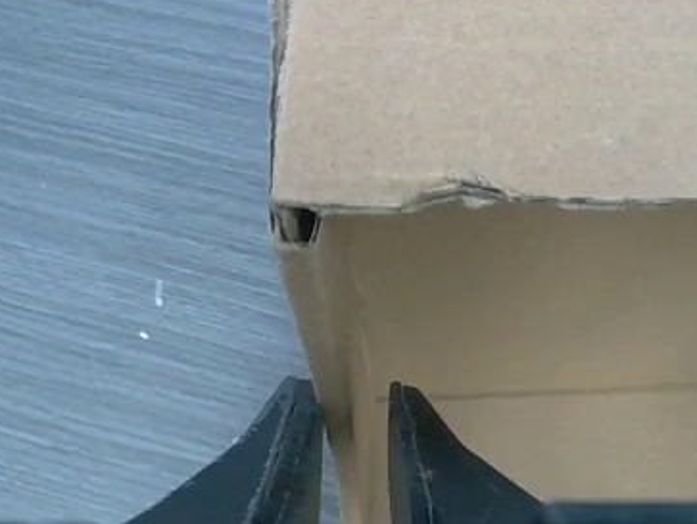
The depth of the surface at (18, 475) is 10.4 inches.
From the lens, the surface at (308, 160) is about 3.8 inches away.
The real-world distance between the surface at (206, 29) and the surface at (239, 357) is approximately 6.0 inches.
Comparing the surface at (239, 357) with the surface at (248, 121), the object at greater depth is the surface at (248, 121).
Judging by eye, the surface at (206, 29) is 13.5 inches from the camera.
Between the surface at (18, 475) and the surface at (463, 386), the distance is 6.3 inches.
